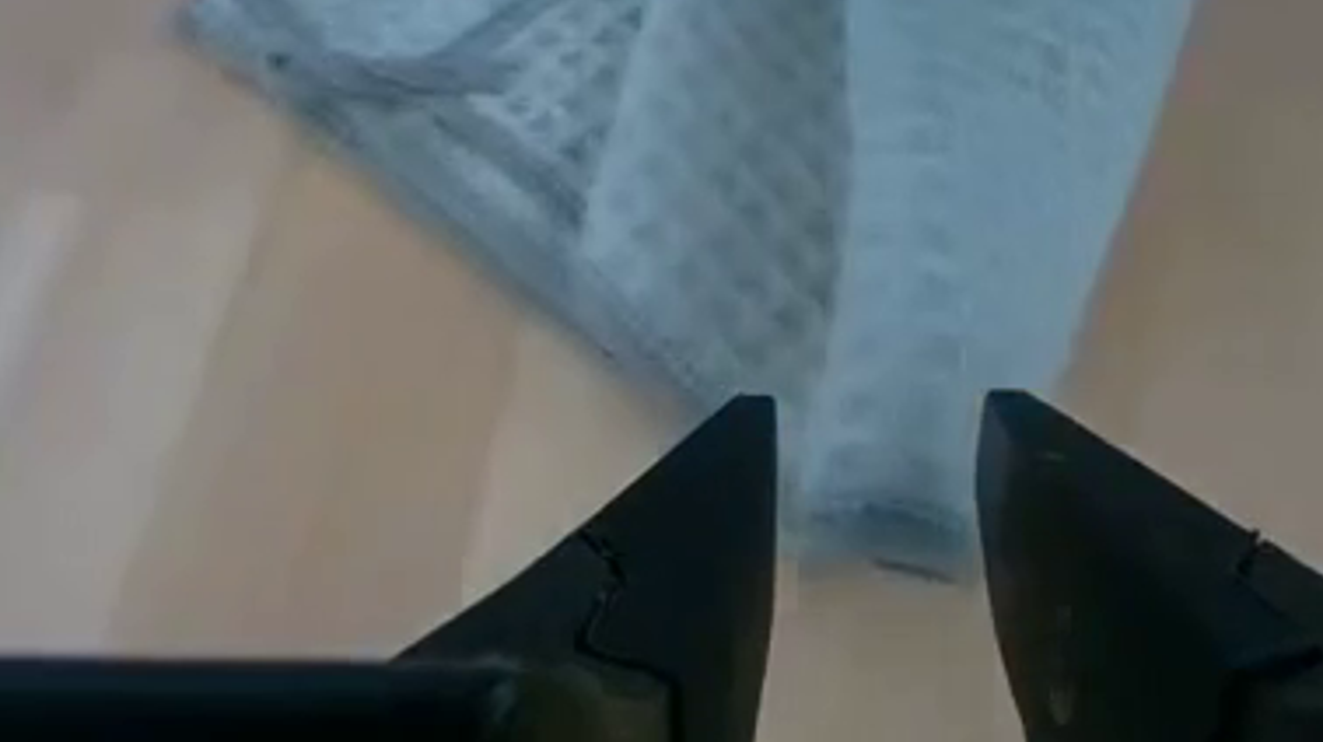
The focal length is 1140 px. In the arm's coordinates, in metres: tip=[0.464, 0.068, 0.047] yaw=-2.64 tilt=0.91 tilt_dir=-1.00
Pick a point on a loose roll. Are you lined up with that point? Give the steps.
Loose roll: pixel (999, 61)
Going straight down, the gripper lands at: (885, 522)
Gap right in the image ≈ 0.019 m
Gap up in the image ≈ 0.065 m
Image right, in the arm's axes = (cos(yaw), sin(yaw)) = (cos(-2.64), sin(-2.64)) = (-0.877, -0.481)
Image up, in the arm's axes = (-sin(yaw), cos(yaw)) = (0.481, -0.877)
Move = gap right * image right + gap up * image up = 0.019 * (-0.877, -0.481) + 0.065 * (0.481, -0.877) = (0.015, -0.066) m
Goal = tip + move = (0.464, 0.068) + (0.015, -0.066) = (0.479, 0.002) m
Distance to move = sqrt(0.015^2 + (-0.066)^2) = 0.068 m
Lined up (within 0.02 m)? 0.068 >= 0.02, so no
